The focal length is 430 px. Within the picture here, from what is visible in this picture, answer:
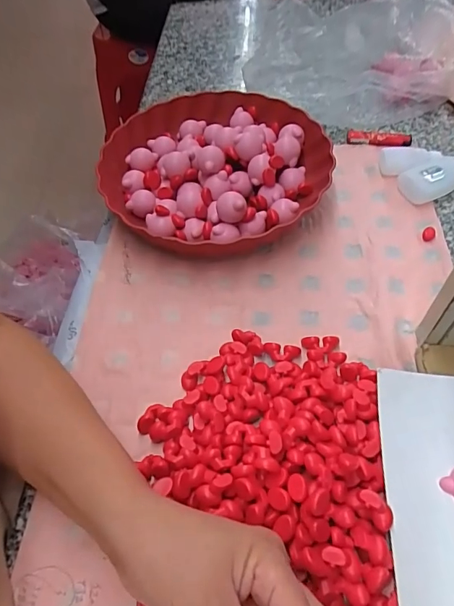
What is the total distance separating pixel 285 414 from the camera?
12.34 inches

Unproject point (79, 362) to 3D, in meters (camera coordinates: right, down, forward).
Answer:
(-0.130, 0.053, 0.378)

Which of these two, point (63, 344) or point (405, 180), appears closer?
point (63, 344)

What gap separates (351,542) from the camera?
27.4 cm

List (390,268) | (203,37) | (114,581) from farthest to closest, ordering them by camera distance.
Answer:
(203,37)
(390,268)
(114,581)

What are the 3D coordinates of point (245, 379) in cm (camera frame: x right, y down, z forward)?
(1.4, 5.9, 33.0)

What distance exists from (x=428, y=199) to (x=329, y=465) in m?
0.31

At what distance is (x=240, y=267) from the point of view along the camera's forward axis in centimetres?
42.8

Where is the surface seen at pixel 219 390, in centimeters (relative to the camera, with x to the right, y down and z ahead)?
(-0.6, 7.0, 34.3)

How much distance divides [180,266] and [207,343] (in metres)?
0.09

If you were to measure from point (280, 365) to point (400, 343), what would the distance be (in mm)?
108

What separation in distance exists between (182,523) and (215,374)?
5.50 inches

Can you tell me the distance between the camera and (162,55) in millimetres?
705

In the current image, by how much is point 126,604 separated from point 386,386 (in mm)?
233

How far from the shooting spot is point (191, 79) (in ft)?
2.11

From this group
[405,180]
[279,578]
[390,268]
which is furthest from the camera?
[405,180]

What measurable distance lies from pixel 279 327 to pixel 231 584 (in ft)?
0.72

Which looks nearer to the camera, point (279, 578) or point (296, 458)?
point (279, 578)

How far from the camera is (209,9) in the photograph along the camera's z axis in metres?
0.83

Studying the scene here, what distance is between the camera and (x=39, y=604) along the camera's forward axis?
277 mm

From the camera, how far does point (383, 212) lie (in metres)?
0.46

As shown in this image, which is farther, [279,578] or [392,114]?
[392,114]

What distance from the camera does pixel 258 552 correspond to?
0.21m
